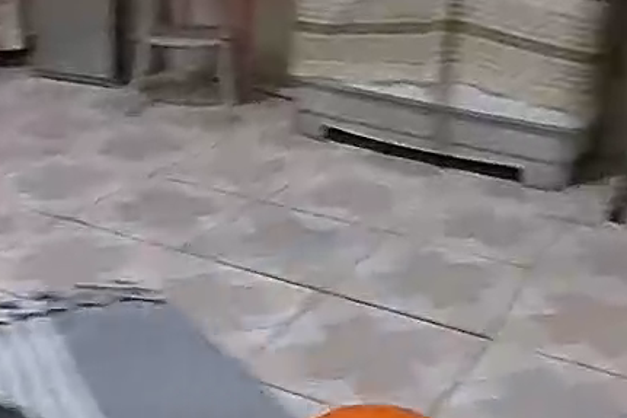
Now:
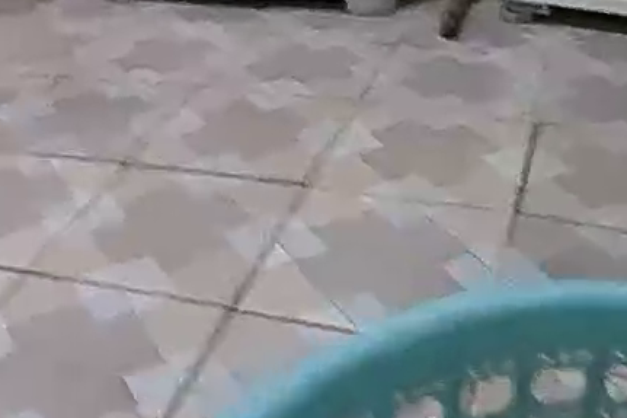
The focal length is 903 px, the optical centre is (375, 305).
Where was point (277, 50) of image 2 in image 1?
[460, 209]
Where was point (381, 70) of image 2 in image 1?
[553, 242]
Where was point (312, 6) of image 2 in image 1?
[490, 172]
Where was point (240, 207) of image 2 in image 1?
[428, 347]
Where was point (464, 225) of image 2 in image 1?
[625, 392]
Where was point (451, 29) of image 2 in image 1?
[616, 213]
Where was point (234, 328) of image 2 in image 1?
out of view
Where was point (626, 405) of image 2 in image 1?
out of view
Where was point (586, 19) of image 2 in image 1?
out of view
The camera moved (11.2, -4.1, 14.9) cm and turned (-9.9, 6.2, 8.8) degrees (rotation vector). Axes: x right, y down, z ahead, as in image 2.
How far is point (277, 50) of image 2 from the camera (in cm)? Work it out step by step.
In image 1: (460, 209)
Lens distortion: too large to triangulate
Estimated depth ≈ 175.5 cm
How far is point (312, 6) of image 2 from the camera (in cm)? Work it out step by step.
In image 1: (490, 172)
Lens distortion: too large to triangulate
Estimated depth ≈ 197.7 cm
